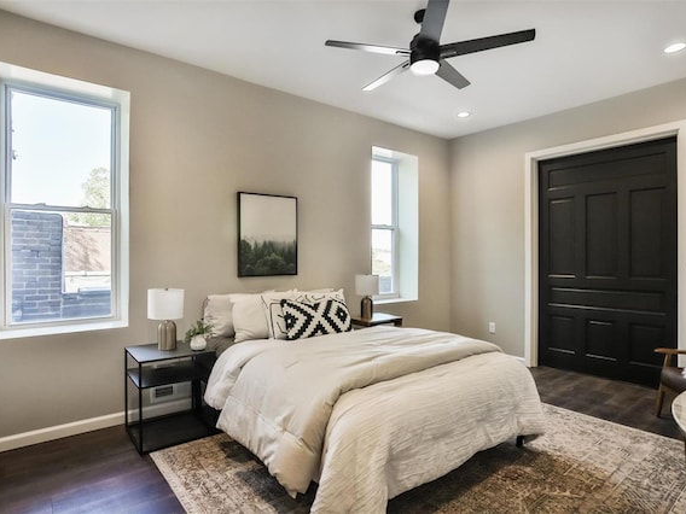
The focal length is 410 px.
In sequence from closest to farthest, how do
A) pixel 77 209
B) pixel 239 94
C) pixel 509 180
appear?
pixel 77 209
pixel 239 94
pixel 509 180

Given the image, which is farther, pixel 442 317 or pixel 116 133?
pixel 442 317

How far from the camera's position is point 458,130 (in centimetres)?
513

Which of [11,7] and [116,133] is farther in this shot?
[116,133]

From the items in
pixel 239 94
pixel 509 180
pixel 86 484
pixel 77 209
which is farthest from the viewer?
pixel 509 180

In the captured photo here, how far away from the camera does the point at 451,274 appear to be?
5504 mm

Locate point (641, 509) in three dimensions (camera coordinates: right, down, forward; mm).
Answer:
(1499, 1269, 2047)

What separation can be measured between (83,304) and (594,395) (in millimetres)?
4416

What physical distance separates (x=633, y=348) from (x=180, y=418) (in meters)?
4.27

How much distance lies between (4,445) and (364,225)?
11.5 feet

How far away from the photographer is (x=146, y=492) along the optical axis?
2180mm

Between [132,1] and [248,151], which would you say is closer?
[132,1]

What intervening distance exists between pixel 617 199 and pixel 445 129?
6.73 ft

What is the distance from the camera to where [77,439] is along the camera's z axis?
2.80 m

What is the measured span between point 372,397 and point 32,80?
10.4ft

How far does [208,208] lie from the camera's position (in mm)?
3454

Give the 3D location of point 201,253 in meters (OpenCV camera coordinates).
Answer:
(-1.19, -0.03, 3.40)

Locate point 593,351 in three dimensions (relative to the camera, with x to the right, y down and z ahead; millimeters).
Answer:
(2670, 1010, 4348)

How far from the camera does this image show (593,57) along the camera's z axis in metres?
3.22

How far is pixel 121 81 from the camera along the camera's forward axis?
305 centimetres

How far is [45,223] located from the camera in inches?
116

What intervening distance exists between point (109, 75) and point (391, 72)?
207cm

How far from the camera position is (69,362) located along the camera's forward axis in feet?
9.34
